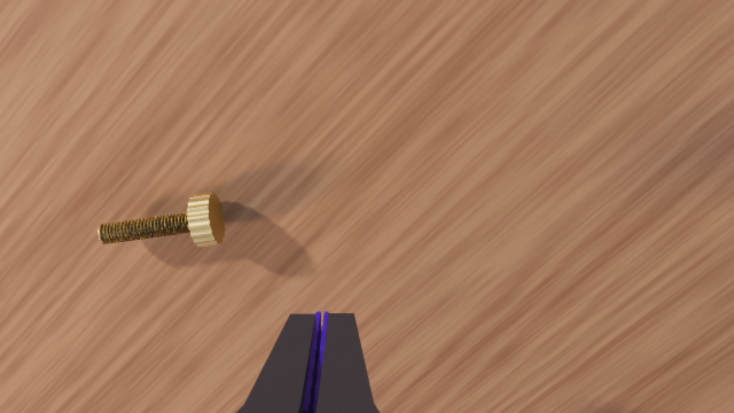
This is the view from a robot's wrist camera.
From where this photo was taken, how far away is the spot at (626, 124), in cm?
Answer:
16.4 centimeters
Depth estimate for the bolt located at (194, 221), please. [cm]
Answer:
15.9 centimeters
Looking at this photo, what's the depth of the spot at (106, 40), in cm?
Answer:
15.7 centimeters
